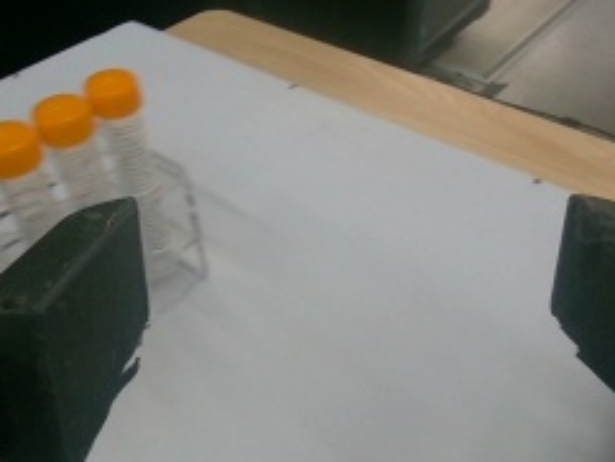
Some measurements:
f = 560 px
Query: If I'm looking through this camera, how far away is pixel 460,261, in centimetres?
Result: 30.6 cm from the camera.
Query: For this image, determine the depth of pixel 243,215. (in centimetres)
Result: The depth is 33.6 cm.
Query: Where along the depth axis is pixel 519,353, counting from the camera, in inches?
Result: Somewhere near 10.4 in.
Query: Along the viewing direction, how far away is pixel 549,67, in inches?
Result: The camera is 71.7 in from pixel 549,67.
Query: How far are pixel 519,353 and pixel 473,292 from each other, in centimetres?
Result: Best guess: 4.0 cm.
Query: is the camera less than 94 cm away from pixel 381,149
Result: Yep
